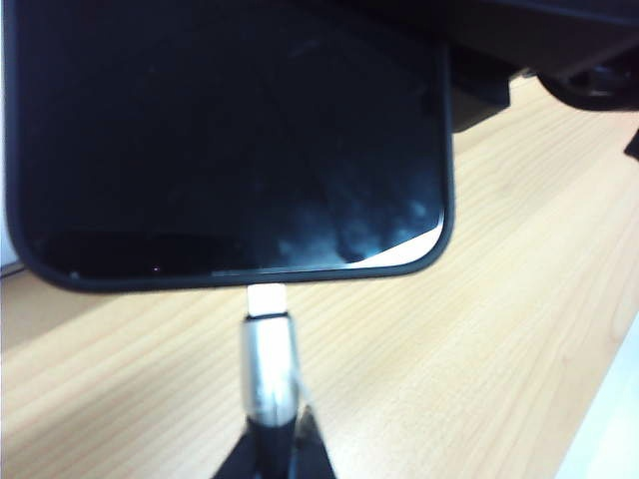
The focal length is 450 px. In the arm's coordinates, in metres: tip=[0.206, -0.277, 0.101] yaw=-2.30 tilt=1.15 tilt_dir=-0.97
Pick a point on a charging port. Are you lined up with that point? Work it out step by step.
Charging port: pixel (267, 278)
Where the gripper would land if lowered straight down: (192, 462)
Offset right in the picture ≈ -0.015 m, ignoring height (the point only appears right of the landing spot because of the viewpoint)
Offset up in the picture ≈ 0.019 m
Picture right, in the arm's axes = (cos(yaw), sin(yaw)) = (cos(-2.30), sin(-2.30)) = (-0.666, -0.746)
Picture up, in the arm's axes = (-sin(yaw), cos(yaw)) = (0.746, -0.666)
Move = offset right × picture right + offset up × picture up = -0.015 × (-0.666, -0.746) + 0.019 × (0.746, -0.666) = (0.024, -0.001) m
New position = tip + move = (0.206, -0.277) + (0.024, -0.001) = (0.230, -0.278) m
Distance to move = √(0.024² + (-0.001)²) = 0.024 m
Lined up (within 0.02 m)? 0.024 ≥ 0.02, so no
